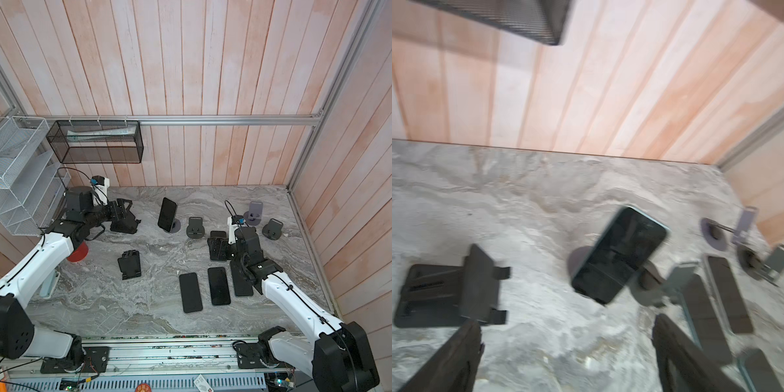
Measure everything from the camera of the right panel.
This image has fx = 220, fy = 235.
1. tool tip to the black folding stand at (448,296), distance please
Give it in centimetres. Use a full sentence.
The straight-line distance between the gripper tips and the black folding stand at (448,296) is 19.5 cm.
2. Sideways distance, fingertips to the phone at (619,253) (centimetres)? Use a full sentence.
With respect to the gripper tips, the lateral displacement of the phone at (619,253) is 7.2 cm right.
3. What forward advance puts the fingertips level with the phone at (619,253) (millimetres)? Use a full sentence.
In the pointing direction, the distance still to close between the jaws and the phone at (619,253) is 169 mm.
